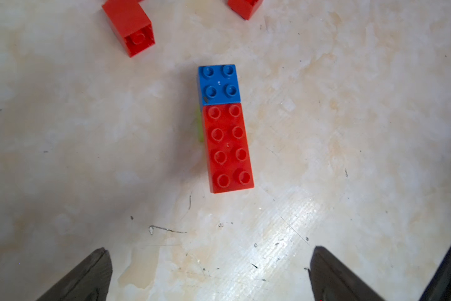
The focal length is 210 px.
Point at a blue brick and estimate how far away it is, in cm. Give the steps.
Pixel: (218, 79)
Edge pixels: (198, 88), (237, 83)
Span in pixels = sqrt((237 - 198)^2 + (88 - 83)^2) = 39 px
True span: about 3.3 cm
Distance = focal length * true span / span in pixels = 210 * 3.3 / 39 = 17.8 cm
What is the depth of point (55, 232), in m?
0.186
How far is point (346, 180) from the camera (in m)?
0.230
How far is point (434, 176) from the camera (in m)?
0.245
